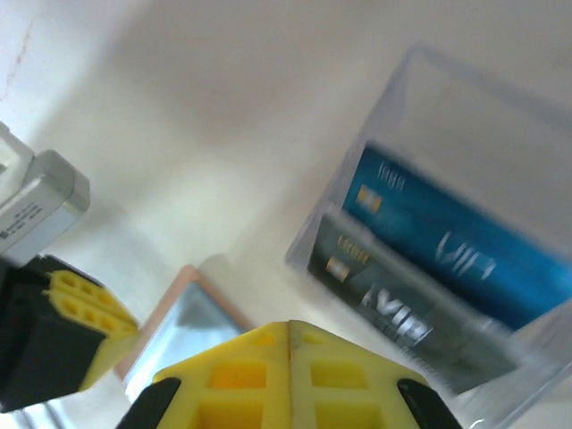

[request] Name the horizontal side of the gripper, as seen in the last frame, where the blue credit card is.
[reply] Right
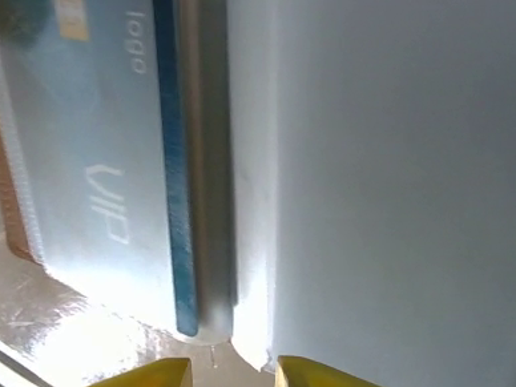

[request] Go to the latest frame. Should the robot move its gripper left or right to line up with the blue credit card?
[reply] Left
